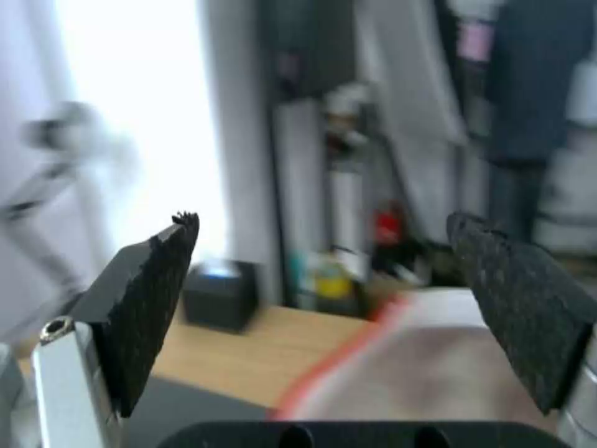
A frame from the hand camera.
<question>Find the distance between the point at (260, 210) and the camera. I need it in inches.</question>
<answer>38.7 in.</answer>
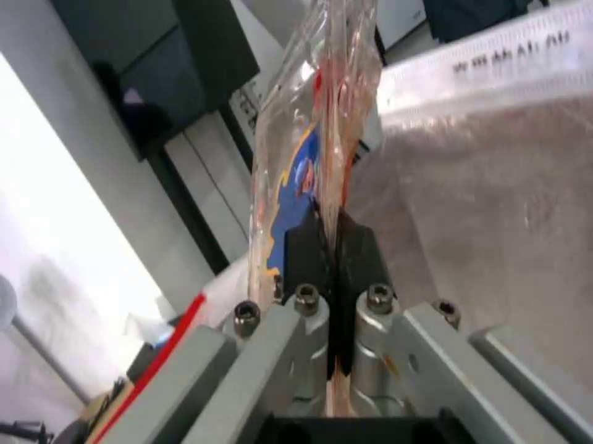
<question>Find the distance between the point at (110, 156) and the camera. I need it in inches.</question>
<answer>31.8 in.</answer>
